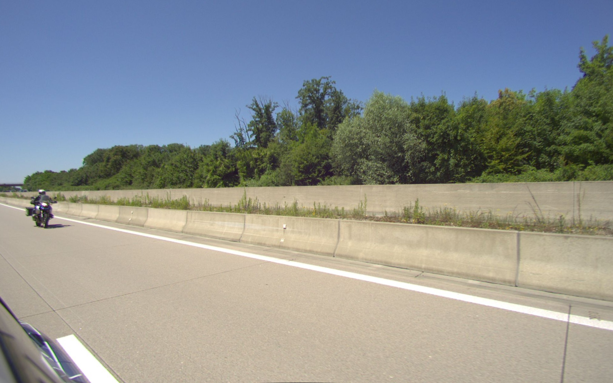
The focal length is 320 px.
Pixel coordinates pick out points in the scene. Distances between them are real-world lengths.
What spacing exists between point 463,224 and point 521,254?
176cm

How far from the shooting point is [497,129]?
26.9 meters

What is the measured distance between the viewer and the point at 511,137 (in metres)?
26.4

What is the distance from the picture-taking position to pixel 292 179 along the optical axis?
4117cm

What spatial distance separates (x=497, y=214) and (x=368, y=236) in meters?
2.98

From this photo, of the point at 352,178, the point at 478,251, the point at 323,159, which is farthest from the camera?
the point at 323,159

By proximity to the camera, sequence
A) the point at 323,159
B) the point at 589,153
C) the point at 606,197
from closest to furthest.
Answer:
the point at 606,197
the point at 589,153
the point at 323,159

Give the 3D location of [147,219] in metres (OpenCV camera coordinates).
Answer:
(-6.96, 1.27, 14.31)

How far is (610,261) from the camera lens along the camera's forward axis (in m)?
4.40

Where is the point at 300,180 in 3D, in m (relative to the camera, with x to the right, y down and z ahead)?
(-0.09, -1.21, 39.27)

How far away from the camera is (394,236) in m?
6.46

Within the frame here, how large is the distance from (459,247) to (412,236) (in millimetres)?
876

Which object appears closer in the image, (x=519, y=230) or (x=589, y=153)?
(x=519, y=230)

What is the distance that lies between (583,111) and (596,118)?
1.24m

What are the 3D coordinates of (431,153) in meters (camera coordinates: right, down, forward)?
(11.49, -3.24, 28.26)

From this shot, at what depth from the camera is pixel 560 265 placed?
15.5 ft

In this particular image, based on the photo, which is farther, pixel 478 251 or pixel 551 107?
pixel 551 107

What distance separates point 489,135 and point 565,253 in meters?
26.1

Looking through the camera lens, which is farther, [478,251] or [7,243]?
[7,243]

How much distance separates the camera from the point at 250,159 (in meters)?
47.5

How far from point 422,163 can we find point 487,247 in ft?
86.8

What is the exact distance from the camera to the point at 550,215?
21.5 feet

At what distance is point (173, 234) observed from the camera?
12.1 metres
